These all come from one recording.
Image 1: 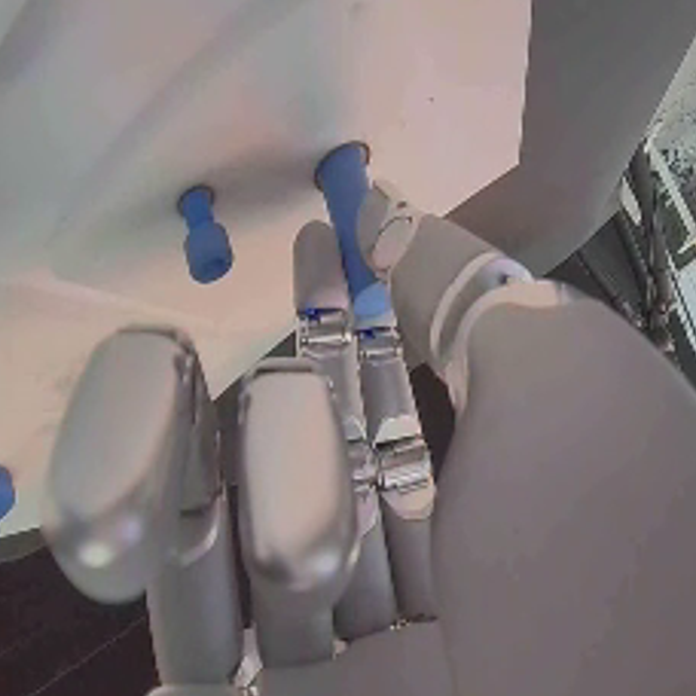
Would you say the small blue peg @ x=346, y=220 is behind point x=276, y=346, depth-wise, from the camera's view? No
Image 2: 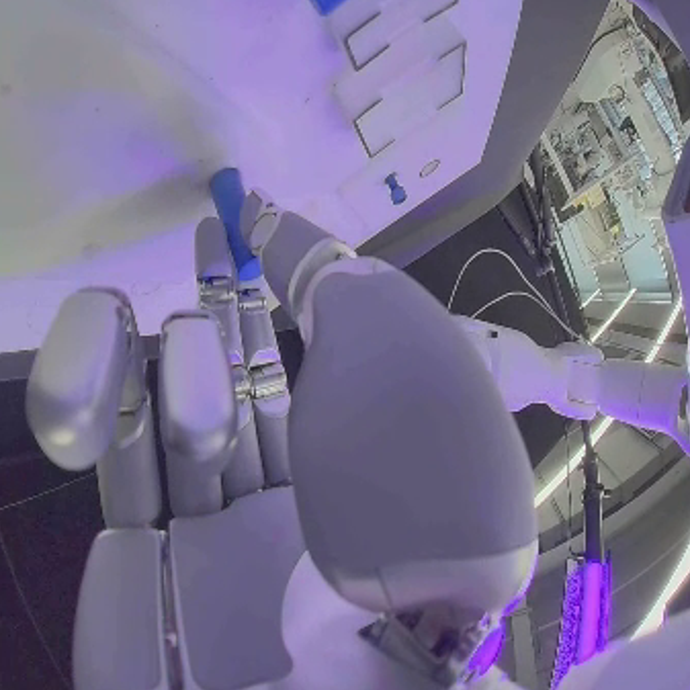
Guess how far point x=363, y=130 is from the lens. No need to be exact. 13 centimetres
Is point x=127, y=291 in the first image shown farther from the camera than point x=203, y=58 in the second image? Yes
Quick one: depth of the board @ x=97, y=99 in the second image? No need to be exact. 5 centimetres
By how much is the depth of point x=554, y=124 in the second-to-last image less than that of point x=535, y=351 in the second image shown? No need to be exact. 22 centimetres
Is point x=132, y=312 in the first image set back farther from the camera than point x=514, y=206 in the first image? No
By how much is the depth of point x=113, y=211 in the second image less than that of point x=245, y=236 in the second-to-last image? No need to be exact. 6 centimetres
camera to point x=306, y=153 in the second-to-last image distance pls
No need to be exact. 13 centimetres
